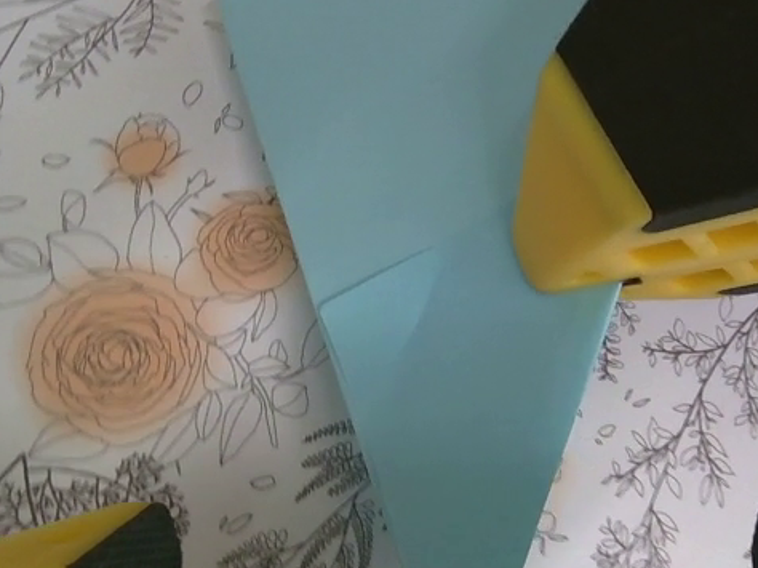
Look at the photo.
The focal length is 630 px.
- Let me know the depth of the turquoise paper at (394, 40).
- 15.8 centimeters
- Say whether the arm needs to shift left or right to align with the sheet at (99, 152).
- Left
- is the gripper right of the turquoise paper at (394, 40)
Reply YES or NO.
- YES
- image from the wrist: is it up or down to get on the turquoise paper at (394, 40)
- Up
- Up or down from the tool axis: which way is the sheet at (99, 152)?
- Up
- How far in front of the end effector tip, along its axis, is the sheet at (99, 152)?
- 9.4 centimeters
